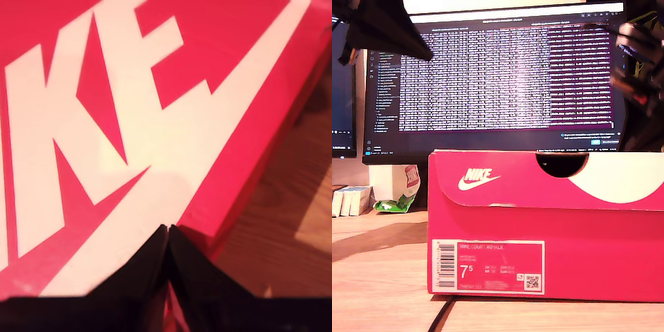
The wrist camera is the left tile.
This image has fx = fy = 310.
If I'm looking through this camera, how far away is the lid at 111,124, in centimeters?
16
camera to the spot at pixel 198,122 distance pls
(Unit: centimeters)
15
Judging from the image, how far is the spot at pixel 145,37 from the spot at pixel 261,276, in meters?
0.18
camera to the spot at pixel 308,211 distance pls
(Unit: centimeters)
23
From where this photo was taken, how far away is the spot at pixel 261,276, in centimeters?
22
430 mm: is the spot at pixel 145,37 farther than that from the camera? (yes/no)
No
